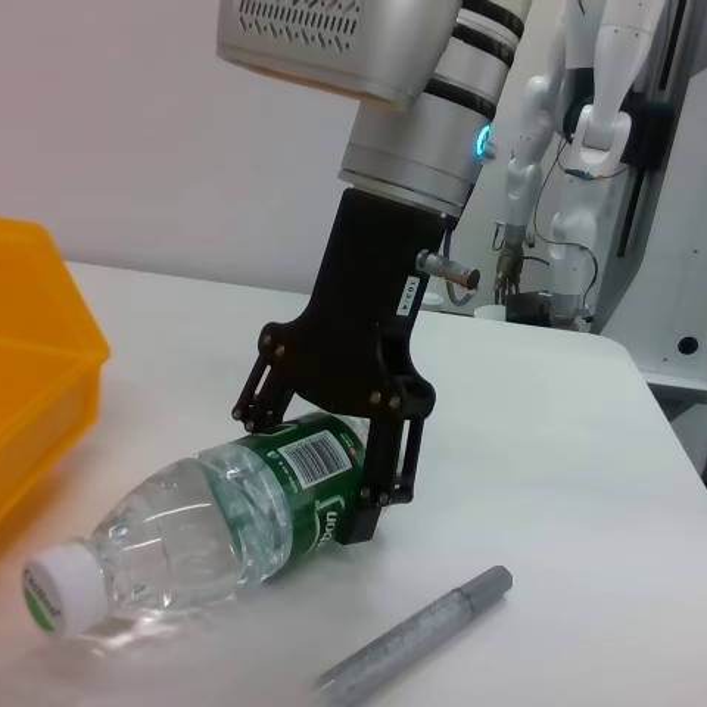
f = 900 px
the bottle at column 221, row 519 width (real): 5.7 cm.
